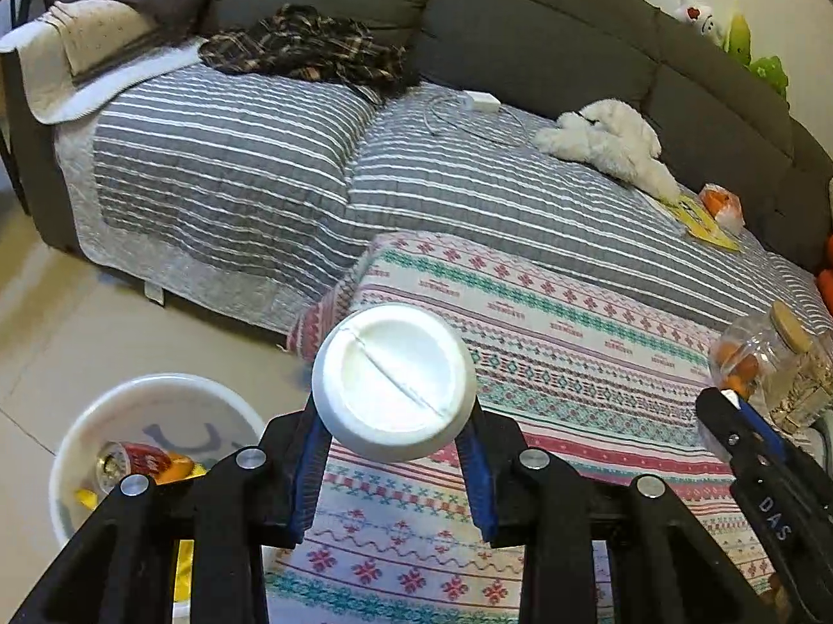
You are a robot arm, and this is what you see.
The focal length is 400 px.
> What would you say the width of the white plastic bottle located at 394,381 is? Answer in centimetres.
The white plastic bottle located at 394,381 is roughly 4.1 cm across.
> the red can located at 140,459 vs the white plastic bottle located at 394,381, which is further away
Of the red can located at 140,459 and the white plastic bottle located at 394,381, the camera is farther from the red can.
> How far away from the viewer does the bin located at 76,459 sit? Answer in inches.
In this image, the depth of the bin located at 76,459 is roughly 8.0 in.
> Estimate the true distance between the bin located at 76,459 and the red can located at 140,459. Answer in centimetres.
The actual distance between the bin located at 76,459 and the red can located at 140,459 is close to 5.7 cm.
